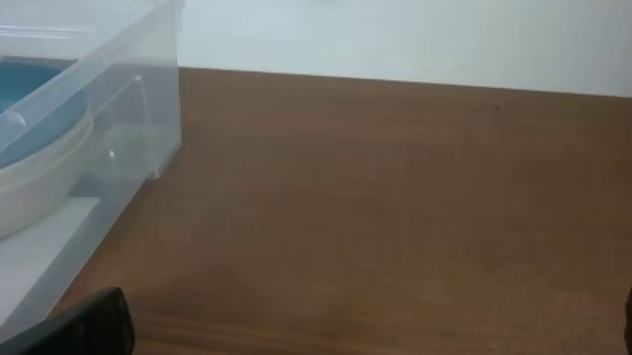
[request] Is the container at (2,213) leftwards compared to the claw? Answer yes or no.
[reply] yes
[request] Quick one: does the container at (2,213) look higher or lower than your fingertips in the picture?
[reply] higher
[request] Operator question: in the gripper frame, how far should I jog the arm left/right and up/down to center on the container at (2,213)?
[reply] 22.4 cm left, 9.7 cm down
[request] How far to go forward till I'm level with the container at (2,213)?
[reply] around 17.7 cm
